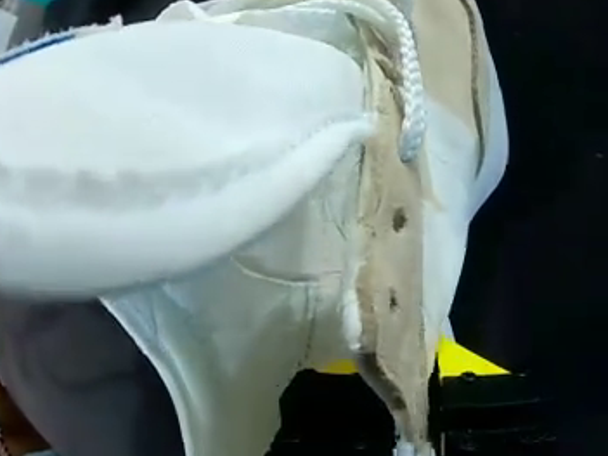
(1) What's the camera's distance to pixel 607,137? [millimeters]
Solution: Roughly 119 millimeters.
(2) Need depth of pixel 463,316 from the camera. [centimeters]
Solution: Looks like 15.1 centimeters.
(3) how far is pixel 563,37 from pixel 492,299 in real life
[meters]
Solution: About 0.135 meters apart.
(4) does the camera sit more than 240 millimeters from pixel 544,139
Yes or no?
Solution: no
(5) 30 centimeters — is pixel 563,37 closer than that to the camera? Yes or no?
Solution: yes
